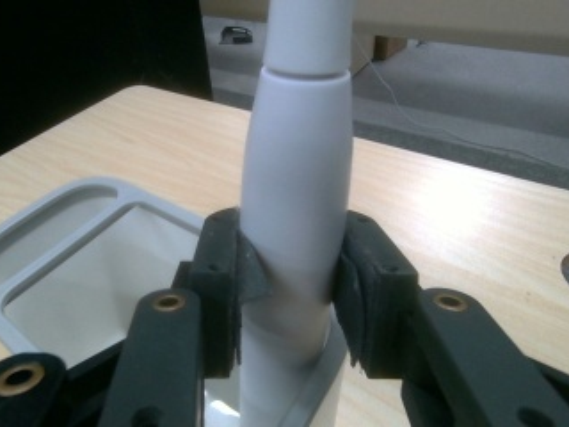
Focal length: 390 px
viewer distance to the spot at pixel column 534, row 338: 235 millimeters.
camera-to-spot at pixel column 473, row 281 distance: 264 millimeters.
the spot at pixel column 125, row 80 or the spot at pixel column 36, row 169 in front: The spot at pixel column 36, row 169.
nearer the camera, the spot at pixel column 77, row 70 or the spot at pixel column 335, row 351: The spot at pixel column 335, row 351.
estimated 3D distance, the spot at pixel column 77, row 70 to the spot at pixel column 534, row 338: 1025 millimeters.
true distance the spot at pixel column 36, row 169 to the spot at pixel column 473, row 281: 411 millimeters.
